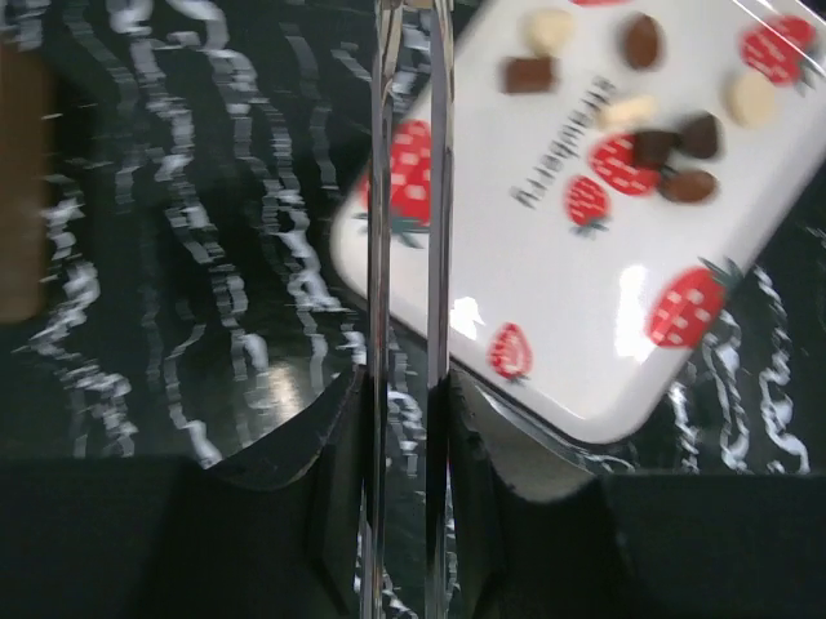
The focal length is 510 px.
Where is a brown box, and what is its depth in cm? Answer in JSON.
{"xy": [23, 76], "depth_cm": 32.0}
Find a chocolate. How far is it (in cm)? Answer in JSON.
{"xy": [525, 74], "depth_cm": 34.2}
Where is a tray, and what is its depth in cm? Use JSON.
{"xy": [574, 316], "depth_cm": 36.3}
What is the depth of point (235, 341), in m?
0.35
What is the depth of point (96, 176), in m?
0.34
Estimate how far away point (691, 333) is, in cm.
36.1
